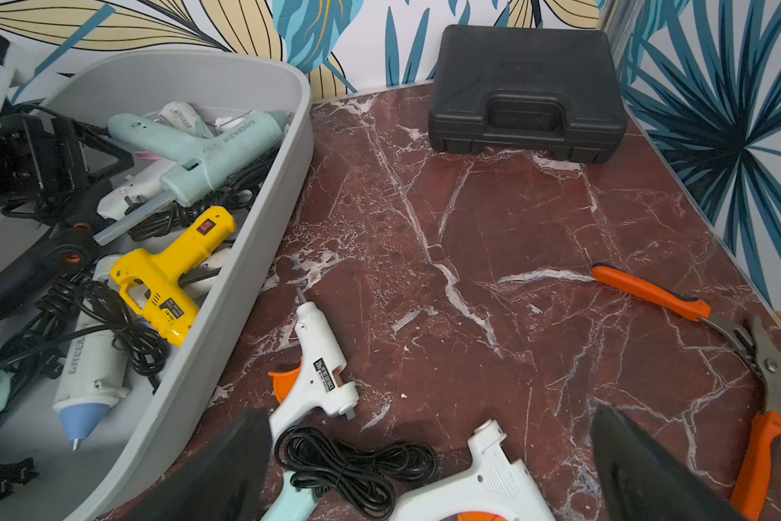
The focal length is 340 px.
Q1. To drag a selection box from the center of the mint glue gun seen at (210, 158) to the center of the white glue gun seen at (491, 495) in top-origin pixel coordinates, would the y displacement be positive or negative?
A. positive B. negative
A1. A

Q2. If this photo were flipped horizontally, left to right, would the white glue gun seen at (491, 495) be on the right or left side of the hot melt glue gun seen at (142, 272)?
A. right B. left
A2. B

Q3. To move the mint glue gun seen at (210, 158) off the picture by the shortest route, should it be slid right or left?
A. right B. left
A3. B

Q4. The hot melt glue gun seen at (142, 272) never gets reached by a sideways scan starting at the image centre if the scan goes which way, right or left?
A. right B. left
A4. A

